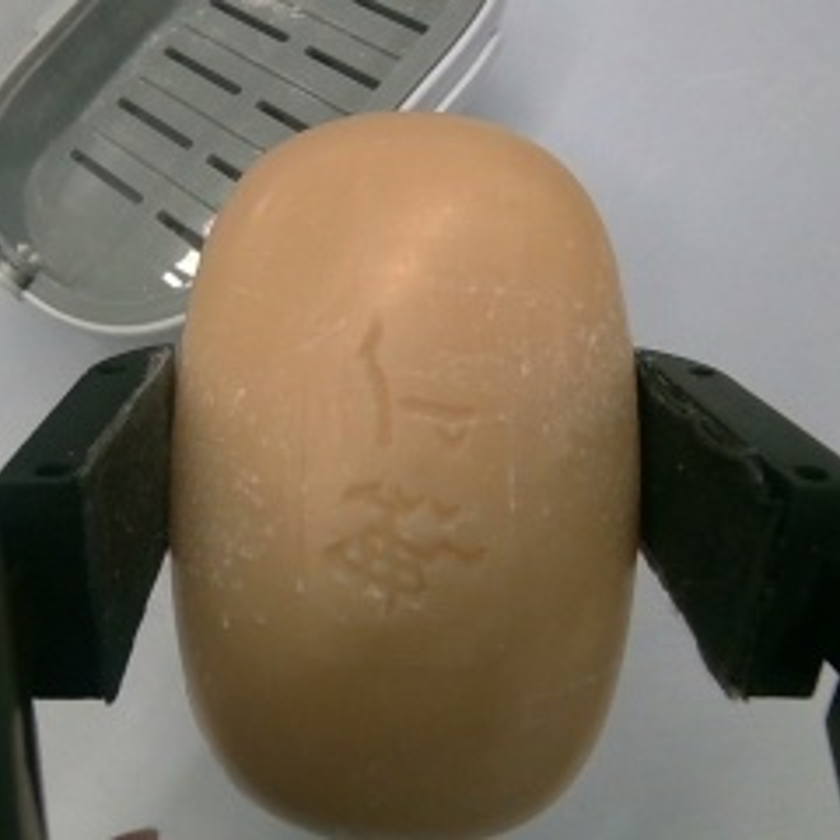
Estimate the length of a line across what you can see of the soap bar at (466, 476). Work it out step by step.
Real size ≈ 5.4 cm
Endpoints: (173, 476), (635, 476)
Apparent size = 635 - 173 = 462 px
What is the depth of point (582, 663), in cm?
8.4
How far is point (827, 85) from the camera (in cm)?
20.1
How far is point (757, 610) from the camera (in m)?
0.07
